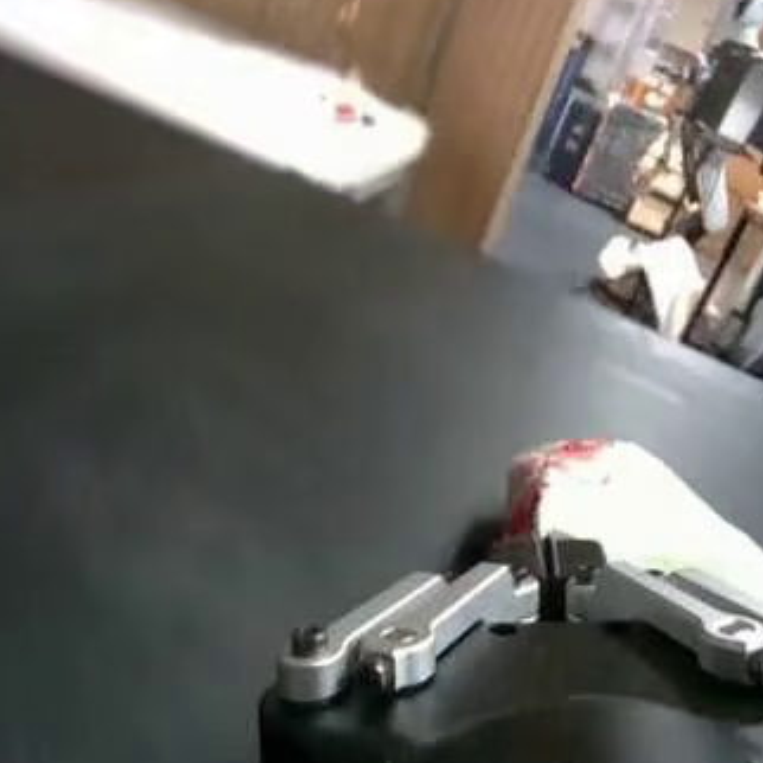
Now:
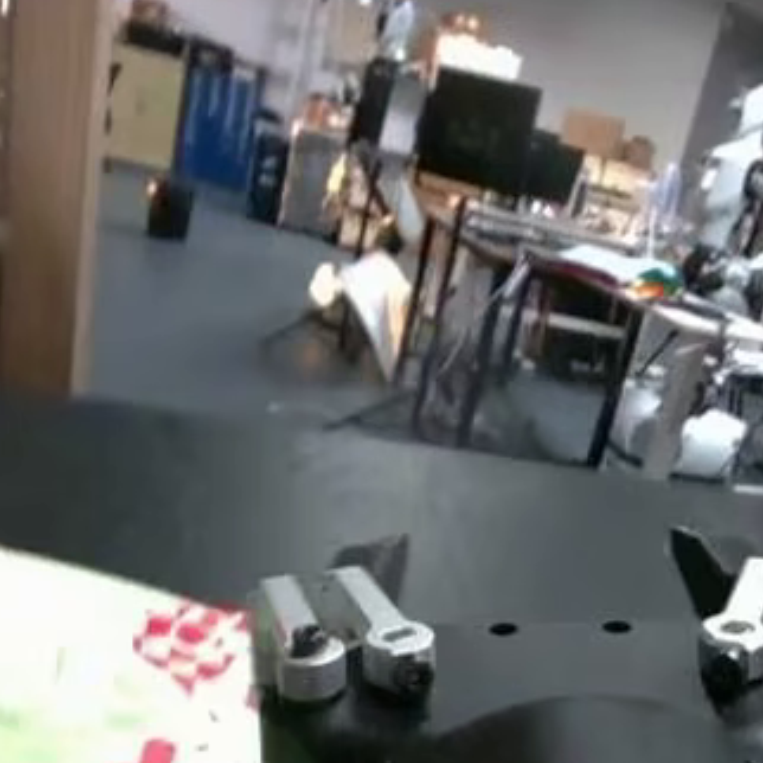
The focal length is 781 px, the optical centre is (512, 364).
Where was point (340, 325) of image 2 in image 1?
[627, 300]
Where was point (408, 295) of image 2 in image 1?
[701, 287]
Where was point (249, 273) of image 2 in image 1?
[543, 230]
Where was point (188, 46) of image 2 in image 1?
hidden
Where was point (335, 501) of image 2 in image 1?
out of view
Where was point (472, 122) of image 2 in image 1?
out of view
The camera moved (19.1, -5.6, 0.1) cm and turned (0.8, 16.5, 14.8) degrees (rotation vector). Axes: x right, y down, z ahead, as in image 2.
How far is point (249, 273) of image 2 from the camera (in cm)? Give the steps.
Match in image 1: (543, 230)
Lens distortion: small
Without the rotation = (543, 230) rotated by (-0.8, -16.5, -14.8) degrees = (281, 263)
Parallax in x = 281 − 249 = 32 px
Pixels from centre = 281 − 512 = -231 px
Depth = (focal length × move right − pixels from centre × move ahead) / parallax = (781 × 19.1 − (-231) × 0.1) / 32 = (14917.1 − (-23.1)) / 32 = 14940.2 / 32 = 466.9 cm
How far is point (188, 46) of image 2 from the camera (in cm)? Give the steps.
Match in image 1: hidden, so can't triangulate
Depth ≈ 677.1 cm
